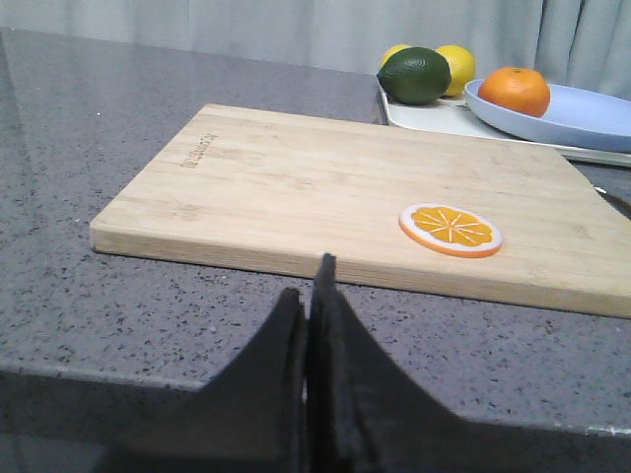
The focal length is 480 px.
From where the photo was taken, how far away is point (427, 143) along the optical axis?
0.427 m

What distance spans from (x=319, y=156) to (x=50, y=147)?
0.204 metres

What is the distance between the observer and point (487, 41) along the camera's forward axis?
739 mm

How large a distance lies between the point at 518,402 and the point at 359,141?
259 mm

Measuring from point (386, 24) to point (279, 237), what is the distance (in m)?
0.567

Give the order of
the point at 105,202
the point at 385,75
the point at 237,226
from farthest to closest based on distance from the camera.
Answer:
1. the point at 385,75
2. the point at 105,202
3. the point at 237,226

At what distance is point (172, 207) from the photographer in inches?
10.80

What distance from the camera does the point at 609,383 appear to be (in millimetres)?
212

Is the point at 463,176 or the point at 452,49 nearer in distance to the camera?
the point at 463,176

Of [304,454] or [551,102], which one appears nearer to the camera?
[304,454]

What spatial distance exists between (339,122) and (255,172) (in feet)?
0.491

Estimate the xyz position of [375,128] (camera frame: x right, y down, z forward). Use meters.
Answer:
(0.054, -0.080, 0.447)

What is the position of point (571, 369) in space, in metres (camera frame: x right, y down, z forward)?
(0.114, 0.069, 0.218)

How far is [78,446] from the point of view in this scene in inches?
7.78

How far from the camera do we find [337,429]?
7.3 cm

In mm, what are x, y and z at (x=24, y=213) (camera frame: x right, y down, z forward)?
(-169, -1, 282)

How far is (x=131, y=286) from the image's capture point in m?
0.235

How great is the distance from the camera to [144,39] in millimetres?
750

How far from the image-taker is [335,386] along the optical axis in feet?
0.264

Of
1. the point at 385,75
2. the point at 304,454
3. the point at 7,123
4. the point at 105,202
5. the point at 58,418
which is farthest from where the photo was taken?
the point at 385,75

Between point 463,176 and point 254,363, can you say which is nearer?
point 254,363

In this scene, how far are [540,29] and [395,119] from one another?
346 mm

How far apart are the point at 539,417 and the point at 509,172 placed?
0.764ft
